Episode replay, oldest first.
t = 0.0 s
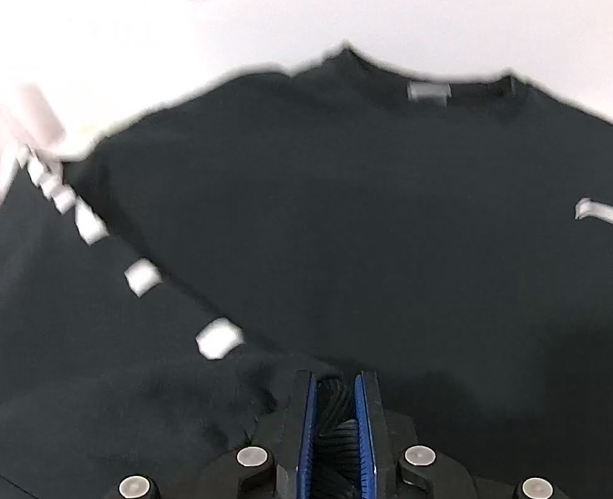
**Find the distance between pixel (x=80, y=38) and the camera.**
Approximately 382 mm.

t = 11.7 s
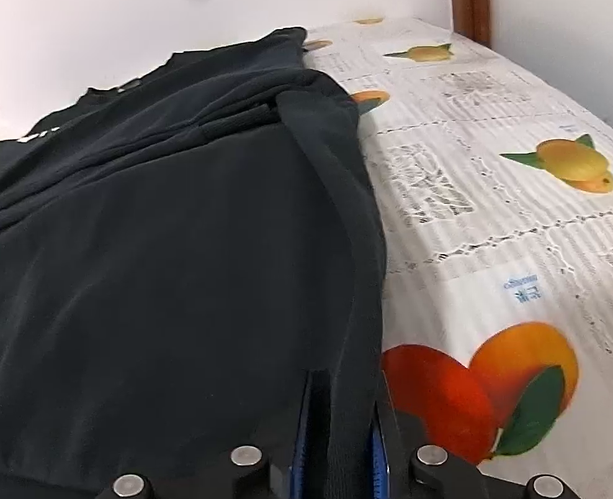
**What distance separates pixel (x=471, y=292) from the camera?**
Approximately 147 mm.

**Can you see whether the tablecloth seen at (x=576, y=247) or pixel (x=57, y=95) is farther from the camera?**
Pixel (x=57, y=95).

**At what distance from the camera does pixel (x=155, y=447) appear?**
Approximately 119 mm.

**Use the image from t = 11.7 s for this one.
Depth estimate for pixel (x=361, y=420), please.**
Approximately 91 mm.

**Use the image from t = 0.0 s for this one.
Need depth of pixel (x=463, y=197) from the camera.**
Approximately 234 mm.

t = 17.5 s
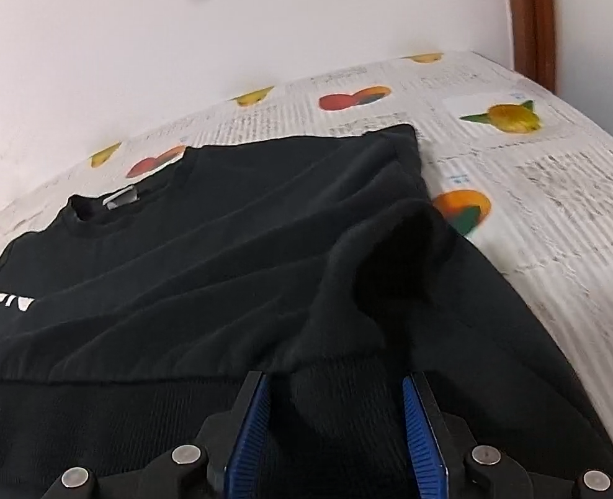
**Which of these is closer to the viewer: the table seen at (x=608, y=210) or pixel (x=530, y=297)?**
Pixel (x=530, y=297).

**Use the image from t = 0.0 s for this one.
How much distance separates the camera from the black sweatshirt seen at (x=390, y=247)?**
Approximately 212 mm.

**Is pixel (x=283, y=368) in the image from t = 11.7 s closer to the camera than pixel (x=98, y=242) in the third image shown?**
Yes.

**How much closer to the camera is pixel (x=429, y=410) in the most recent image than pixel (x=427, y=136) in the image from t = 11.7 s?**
146 mm.

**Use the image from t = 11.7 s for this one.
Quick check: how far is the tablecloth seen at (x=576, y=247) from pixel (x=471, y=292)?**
Approximately 62 mm.

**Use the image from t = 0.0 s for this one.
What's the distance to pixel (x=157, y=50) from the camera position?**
Approximately 390 mm.

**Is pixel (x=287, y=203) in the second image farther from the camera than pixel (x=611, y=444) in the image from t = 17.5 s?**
Yes.

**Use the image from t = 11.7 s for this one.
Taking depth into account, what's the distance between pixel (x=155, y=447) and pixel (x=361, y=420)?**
Approximately 80 mm.

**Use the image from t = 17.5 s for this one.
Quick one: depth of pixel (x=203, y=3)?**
Approximately 431 mm.

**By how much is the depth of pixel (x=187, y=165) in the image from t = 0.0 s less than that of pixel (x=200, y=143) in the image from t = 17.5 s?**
149 mm.

